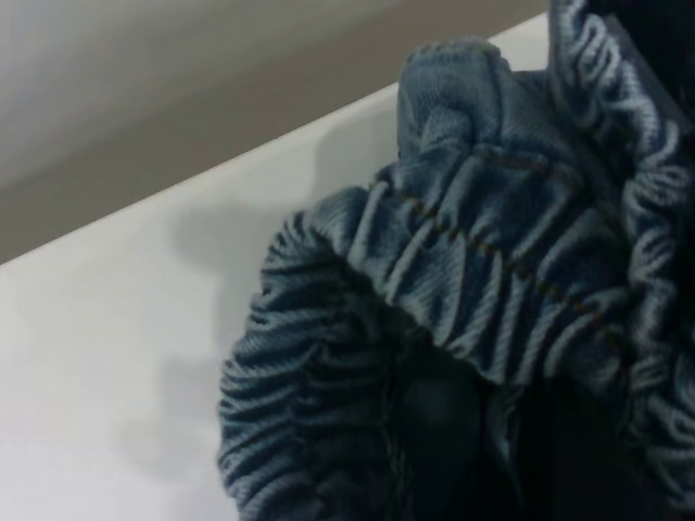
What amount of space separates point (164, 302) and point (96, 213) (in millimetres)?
57

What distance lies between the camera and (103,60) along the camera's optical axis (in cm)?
31.4

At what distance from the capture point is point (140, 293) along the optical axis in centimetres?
30.4

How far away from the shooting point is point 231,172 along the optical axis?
316mm

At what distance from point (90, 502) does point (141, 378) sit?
57mm

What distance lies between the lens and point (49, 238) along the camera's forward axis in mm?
315

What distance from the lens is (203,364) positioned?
30.4 cm

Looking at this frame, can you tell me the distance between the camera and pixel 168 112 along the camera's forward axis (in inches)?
12.91

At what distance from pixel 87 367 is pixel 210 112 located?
13.5cm

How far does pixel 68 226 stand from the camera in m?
0.317

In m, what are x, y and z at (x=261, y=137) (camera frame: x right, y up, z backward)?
(-0.046, 0.065, -0.331)

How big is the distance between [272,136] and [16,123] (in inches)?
4.62

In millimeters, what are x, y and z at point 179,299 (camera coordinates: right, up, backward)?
(-80, -15, -306)

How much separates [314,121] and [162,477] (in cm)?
18.3

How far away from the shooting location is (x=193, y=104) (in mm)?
330

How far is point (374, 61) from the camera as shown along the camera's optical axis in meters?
0.339

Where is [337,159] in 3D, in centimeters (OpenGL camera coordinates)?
(-0.8, 5.2, -32.0)

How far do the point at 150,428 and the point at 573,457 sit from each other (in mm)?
242
